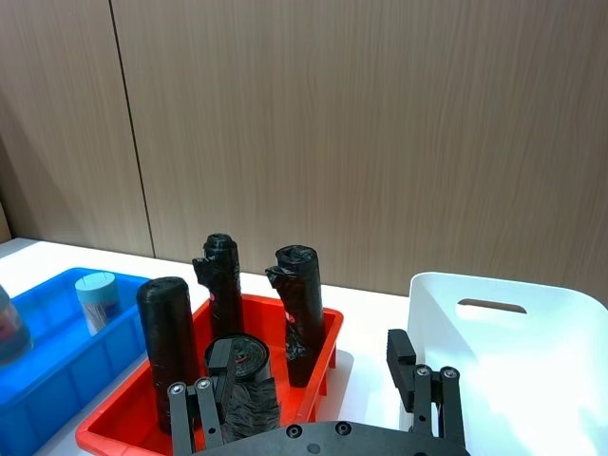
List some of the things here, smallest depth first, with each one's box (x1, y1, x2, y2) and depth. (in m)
black plastic bag roll: [221, 377, 280, 443], 0.236 m
black plastic bag roll: [204, 334, 271, 383], 0.244 m
black plastic bag roll: [137, 277, 200, 433], 0.326 m
red plastic bin: [76, 294, 343, 456], 0.345 m
blue plastic bin: [0, 268, 148, 456], 0.377 m
black plastic bag roll: [266, 245, 325, 387], 0.389 m
black plastic bag roll: [193, 234, 243, 337], 0.434 m
white plastic bin: [408, 273, 608, 456], 0.448 m

